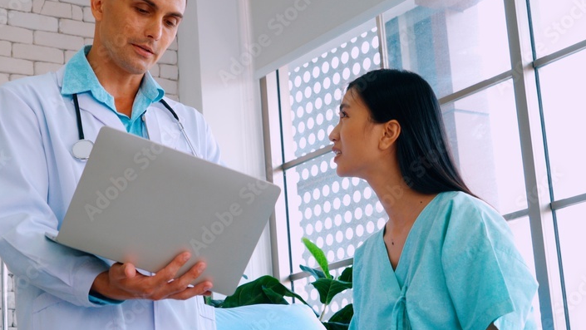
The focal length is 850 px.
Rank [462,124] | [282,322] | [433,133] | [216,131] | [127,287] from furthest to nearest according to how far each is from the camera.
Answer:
[216,131] > [462,124] > [282,322] > [433,133] > [127,287]

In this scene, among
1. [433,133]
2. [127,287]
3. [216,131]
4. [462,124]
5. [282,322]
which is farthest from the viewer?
[216,131]

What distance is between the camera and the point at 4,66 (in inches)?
187

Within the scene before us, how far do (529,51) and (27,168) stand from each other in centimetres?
278

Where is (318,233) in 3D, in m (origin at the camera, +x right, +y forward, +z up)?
(0.16, 5.09, -0.41)

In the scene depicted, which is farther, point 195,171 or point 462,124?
point 462,124

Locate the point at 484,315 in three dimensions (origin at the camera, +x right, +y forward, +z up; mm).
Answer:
(366, 1615, -288)

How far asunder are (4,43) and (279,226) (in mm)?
1943

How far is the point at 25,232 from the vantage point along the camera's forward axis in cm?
149

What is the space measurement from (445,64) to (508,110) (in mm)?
494

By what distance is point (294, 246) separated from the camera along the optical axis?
5285 millimetres

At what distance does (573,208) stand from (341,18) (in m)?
1.71

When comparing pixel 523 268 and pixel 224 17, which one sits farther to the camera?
pixel 224 17

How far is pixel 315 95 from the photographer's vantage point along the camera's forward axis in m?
5.25

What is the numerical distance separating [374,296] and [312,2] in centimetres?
326

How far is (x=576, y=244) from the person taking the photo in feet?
11.9

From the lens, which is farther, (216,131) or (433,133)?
(216,131)

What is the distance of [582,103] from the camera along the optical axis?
363 centimetres

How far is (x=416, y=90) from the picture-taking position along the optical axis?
6.41ft

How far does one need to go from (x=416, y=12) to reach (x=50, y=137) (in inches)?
124

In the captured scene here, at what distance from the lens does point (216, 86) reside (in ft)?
17.3

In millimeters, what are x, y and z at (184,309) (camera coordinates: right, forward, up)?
(-210, 1660, -282)

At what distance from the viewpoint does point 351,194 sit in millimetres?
4814
